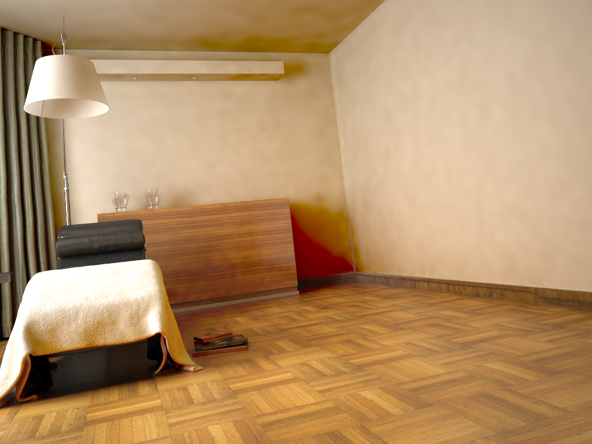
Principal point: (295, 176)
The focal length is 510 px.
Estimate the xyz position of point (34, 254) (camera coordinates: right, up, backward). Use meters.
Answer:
(-2.09, -0.63, -4.09)

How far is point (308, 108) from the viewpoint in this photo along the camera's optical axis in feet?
17.9

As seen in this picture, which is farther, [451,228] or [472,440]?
[451,228]

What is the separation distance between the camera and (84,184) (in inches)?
182

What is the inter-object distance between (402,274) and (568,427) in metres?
3.15

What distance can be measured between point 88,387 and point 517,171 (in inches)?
102

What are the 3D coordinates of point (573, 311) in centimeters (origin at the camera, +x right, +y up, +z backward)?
(147, -72, -270)

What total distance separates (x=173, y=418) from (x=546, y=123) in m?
2.43

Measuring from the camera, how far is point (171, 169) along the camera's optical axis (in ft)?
16.1

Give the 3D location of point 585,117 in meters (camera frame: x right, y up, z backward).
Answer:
(1.49, 0.30, -2.63)

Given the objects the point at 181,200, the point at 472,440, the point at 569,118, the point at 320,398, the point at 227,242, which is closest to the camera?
the point at 472,440

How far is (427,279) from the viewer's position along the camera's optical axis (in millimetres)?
4083

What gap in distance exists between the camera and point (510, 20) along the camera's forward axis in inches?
121

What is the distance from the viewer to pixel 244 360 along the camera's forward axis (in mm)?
2405

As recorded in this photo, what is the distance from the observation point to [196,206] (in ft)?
14.7

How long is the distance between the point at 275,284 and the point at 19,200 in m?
2.23

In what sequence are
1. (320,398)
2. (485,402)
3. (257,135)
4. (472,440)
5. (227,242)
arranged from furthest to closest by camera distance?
(257,135) → (227,242) → (320,398) → (485,402) → (472,440)

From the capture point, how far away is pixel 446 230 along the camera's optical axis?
3822mm

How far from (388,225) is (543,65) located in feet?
7.01

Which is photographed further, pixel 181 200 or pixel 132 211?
pixel 181 200

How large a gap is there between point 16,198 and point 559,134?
389cm

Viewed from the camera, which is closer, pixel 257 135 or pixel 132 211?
pixel 132 211

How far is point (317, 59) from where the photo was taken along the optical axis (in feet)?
18.2
